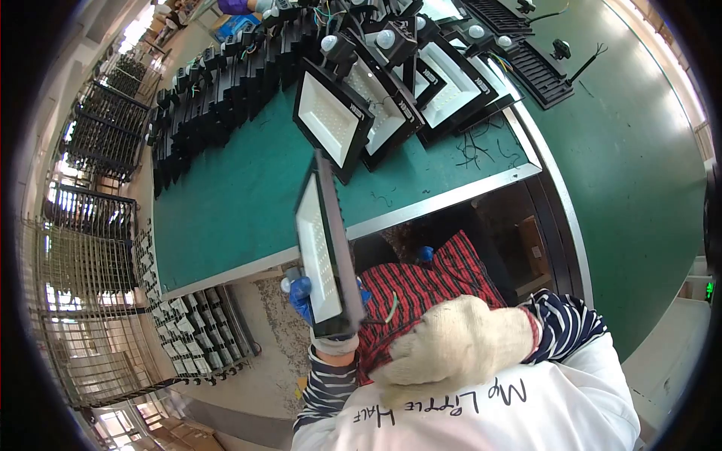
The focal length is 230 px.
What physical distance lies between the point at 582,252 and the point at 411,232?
2.780 ft

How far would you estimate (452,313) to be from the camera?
7.73 inches

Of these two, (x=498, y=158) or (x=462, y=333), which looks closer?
(x=462, y=333)

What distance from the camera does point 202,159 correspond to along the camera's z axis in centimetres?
45.4

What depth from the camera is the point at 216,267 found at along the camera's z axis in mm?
401

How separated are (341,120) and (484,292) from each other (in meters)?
0.38

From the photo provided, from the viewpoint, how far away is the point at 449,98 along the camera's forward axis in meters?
0.30

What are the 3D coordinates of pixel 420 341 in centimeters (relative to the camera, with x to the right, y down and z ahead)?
(4.1, 10.1, 17.6)

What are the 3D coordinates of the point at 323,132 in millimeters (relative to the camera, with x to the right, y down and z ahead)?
(-78, -146, 349)

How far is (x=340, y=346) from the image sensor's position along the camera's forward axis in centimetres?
28.7

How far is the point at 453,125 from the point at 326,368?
397 millimetres

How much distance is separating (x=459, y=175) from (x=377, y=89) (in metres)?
0.17

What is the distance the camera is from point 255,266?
0.37m

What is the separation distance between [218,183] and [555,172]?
661 mm

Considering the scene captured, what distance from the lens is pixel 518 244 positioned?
3.062ft

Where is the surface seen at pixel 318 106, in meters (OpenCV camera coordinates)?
(-0.088, -0.192, 0.340)

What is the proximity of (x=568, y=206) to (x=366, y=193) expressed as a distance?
1.126 ft

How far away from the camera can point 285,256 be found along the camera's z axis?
36.5cm

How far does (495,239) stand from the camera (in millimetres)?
996

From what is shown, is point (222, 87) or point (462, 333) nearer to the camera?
point (462, 333)
